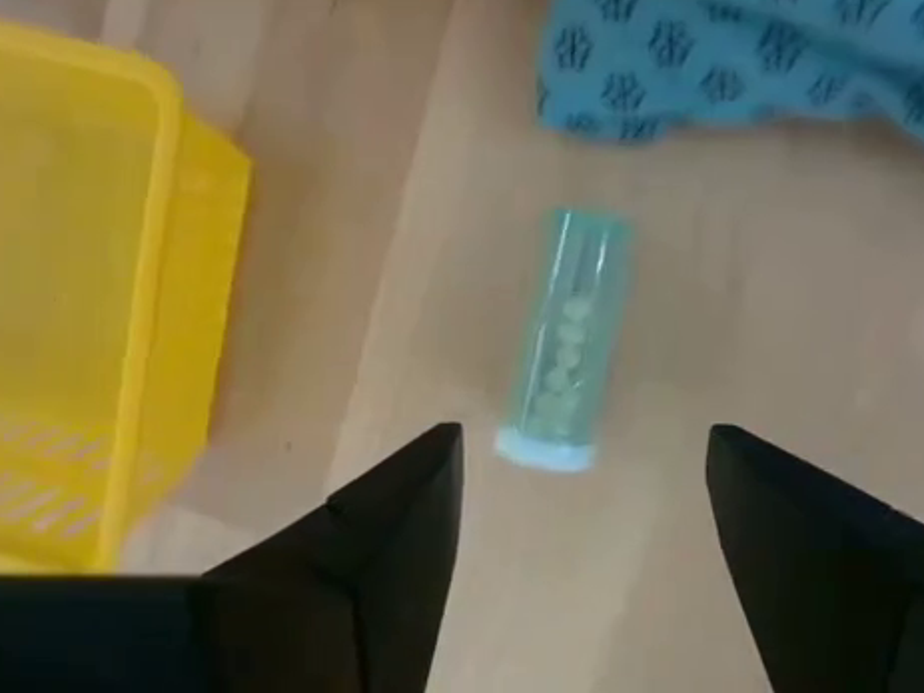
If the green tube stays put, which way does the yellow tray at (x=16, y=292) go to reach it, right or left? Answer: right
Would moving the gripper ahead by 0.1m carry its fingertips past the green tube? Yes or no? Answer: yes
